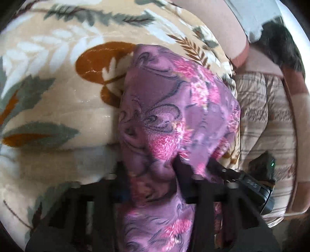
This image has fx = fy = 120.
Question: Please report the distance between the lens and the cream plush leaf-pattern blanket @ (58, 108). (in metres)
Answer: 0.081 m.

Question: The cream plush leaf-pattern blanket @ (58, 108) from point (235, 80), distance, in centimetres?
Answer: 59.0 cm.

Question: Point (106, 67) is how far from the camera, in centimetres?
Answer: 11.1 cm.

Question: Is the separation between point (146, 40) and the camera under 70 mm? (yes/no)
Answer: No.

